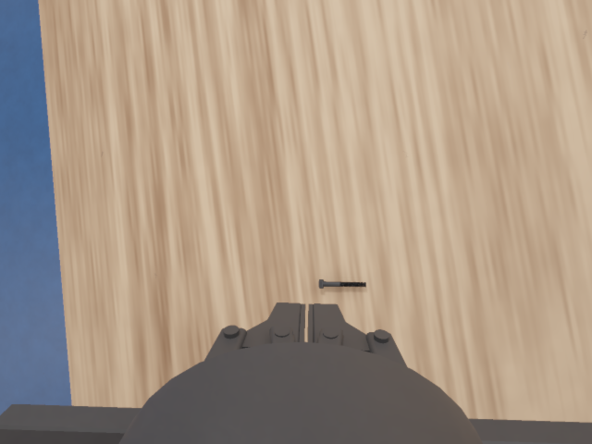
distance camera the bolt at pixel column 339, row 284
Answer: 18.9 cm
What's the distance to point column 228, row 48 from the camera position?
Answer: 21.9 cm
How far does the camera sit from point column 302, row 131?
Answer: 20.3 cm
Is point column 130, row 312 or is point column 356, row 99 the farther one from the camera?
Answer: point column 130, row 312
